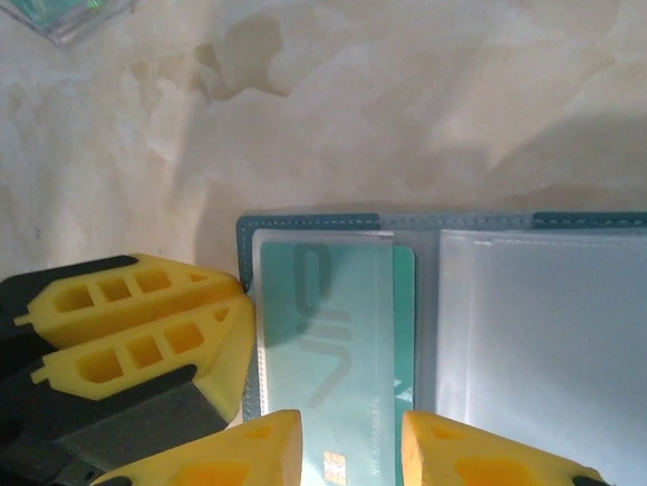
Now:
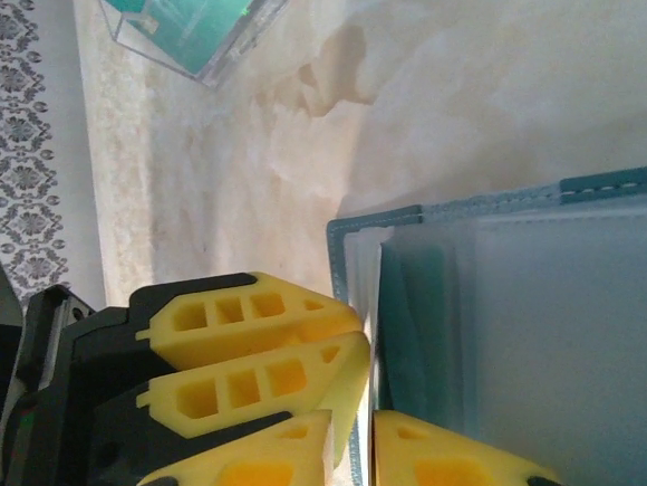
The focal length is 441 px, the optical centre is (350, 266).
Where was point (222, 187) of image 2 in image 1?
[72, 162]
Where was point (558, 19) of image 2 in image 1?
[468, 56]
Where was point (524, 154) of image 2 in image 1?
[436, 159]
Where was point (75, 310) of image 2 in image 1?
out of view
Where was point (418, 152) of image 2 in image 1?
[336, 147]
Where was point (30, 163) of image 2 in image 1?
out of view
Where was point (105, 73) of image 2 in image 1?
out of view
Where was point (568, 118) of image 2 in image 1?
[473, 134]
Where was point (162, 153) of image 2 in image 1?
out of view
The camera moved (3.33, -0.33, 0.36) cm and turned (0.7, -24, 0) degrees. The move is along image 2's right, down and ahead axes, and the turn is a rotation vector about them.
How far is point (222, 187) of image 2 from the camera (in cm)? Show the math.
Match in image 1: (72, 162)
Lens distortion: small
With the camera's turn undone = (72, 162) rotated by (-0.7, 24, 0) degrees = (287, 182)
Shift in x = 287 - 222 = 65 px
Pixels from centre = 287 - 350 = -63 px
Depth = (focal length · move right - pixels from centre · move ahead) / shift = (441 · 3.33 - (-63) · 0.36) / 65 = (1468.53 - (-22.68)) / 65 = 1491.21 / 65 = 22.9 cm
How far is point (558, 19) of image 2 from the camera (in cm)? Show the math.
Match in image 1: (468, 56)
Lens distortion: small
With the camera's turn undone = (468, 56) rotated by (-0.7, 24, 0) degrees = (705, 13)
Shift in x = 705 - 558 = 147 px
Pixels from centre = 705 - 350 = 355 px
Depth = (focal length · move right - pixels from centre · move ahead) / shift = (441 · 3.33 - 355 · 0.36) / 147 = (1468.53 - 127.8) / 147 = 1340.73 / 147 = 9.1 cm
